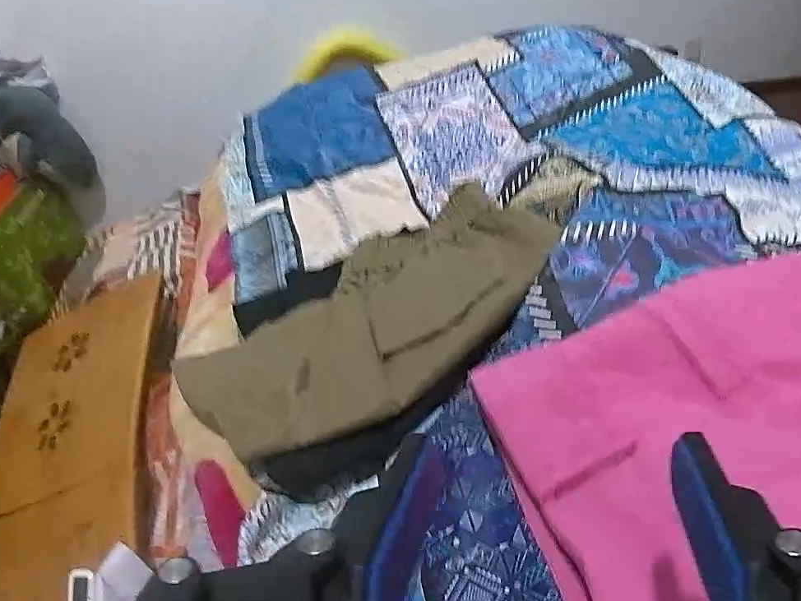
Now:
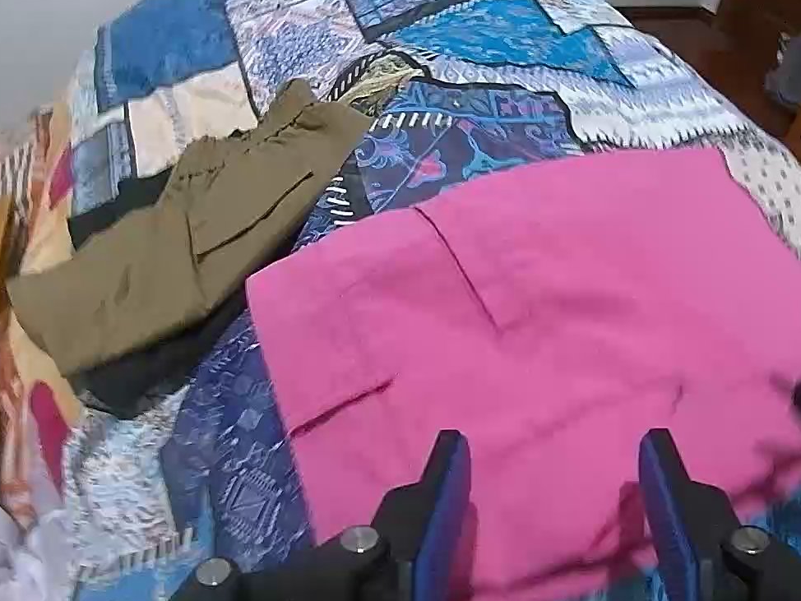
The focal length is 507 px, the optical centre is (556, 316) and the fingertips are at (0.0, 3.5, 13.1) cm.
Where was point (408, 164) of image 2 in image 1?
[602, 275]
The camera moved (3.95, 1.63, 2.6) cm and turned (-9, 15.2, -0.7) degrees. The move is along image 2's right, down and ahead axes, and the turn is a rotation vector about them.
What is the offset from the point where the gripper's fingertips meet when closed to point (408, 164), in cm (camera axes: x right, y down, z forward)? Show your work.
In image 1: (602, 275)
Lens distortion: too large to triangulate
Estimated depth ≈ 32.7 cm
Right of the camera ≈ -10.2 cm
Down from the camera ≈ -10.5 cm
Offset = (right, down, depth) − fingertips = (-10.2, -10.5, 32.7) − (0.0, 3.5, 13.1) = (-10.2, -14.0, 19.6) cm
Between the fingers? no
